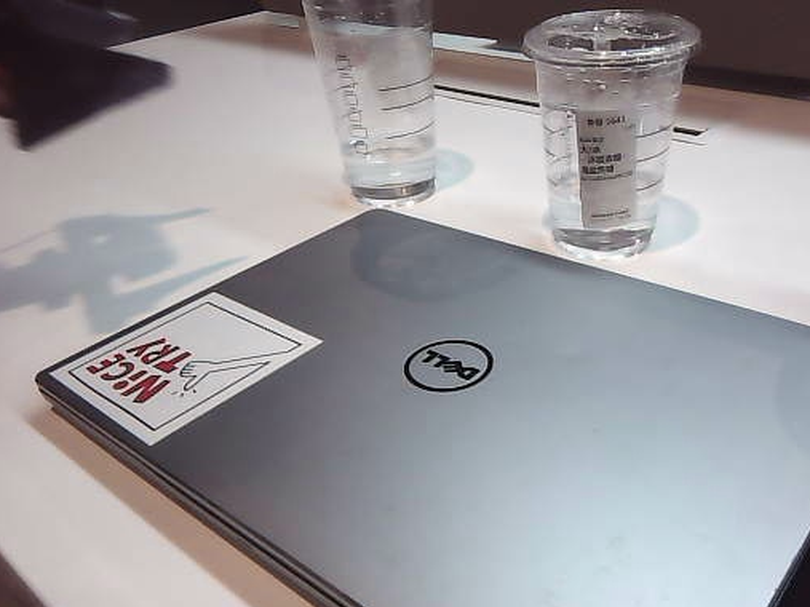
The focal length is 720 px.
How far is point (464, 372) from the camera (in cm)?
31.5
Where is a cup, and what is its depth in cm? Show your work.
Location: (373, 43)
Edges: (330, 104), (433, 100)
Apparent size = √((433 − 330)² + (104 − 100)²) = 103 px
Actual size ≈ 7.0 cm
Distance from the camera = focal length × actual size ÷ apparent size = 720 × 7.0 ÷ 103 = 48.9 cm
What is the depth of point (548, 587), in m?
0.224
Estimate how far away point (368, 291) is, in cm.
37.8
